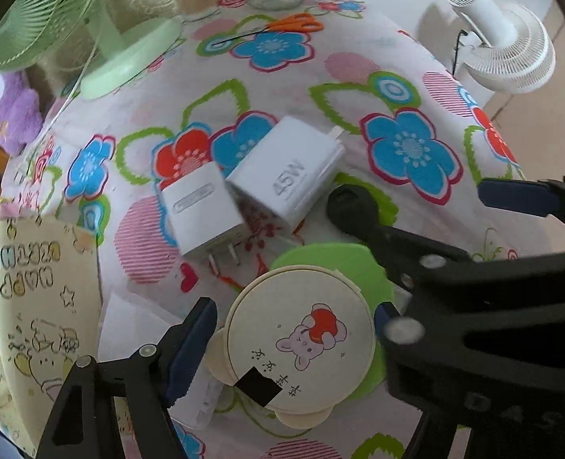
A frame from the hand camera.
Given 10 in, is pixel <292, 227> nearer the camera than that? Yes
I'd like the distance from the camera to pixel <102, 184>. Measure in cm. I'd say 17.1 cm.
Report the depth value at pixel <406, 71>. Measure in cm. Approximately 17.9 cm.
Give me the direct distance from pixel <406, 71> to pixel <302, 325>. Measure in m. Close to 0.240 m.
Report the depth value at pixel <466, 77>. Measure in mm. The depth is 465 mm.
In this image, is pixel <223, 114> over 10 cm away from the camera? Yes
